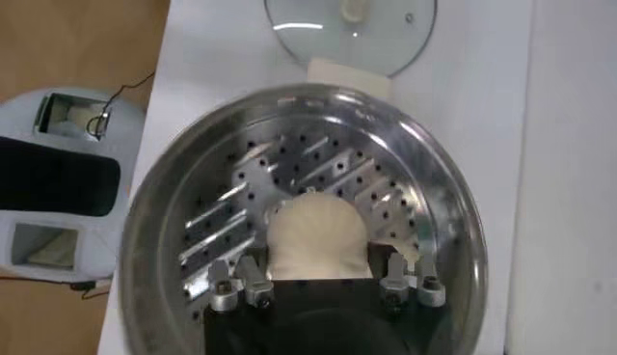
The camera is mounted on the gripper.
steamed baozi position in the image - column 317, row 231
Euclidean the point at column 63, row 234–the point at column 341, row 220 - 1184 mm
